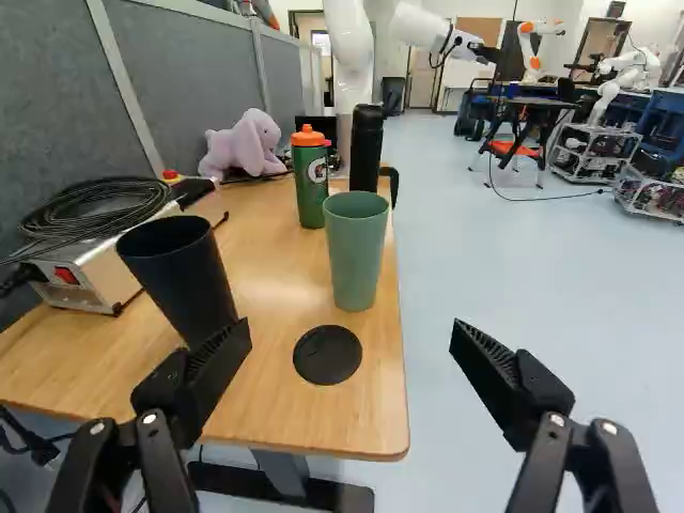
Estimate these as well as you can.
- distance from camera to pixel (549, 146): 318.3 centimetres
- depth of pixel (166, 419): 10.2 centimetres
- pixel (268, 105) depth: 134.6 centimetres
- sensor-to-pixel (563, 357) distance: 111.0 centimetres
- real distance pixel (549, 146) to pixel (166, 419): 430.3 centimetres
